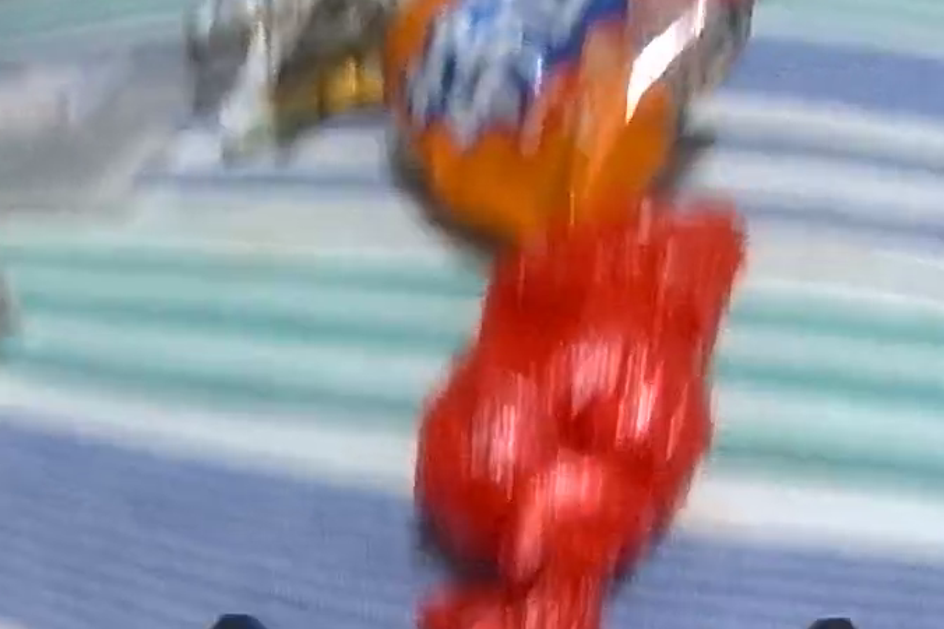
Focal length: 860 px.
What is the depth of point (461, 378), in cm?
15.3
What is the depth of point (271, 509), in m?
0.170
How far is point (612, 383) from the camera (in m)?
0.147
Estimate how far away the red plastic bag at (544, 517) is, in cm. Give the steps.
Physical span ≈ 4.0 cm
Edge pixels: (417, 464), (635, 555)
Span in pixels = √((635 - 417)² + (555 - 464)²) = 236 px
Distance from the camera = focal length · physical span / span in pixels = 860 · 4.0 / 236 = 14.6 cm
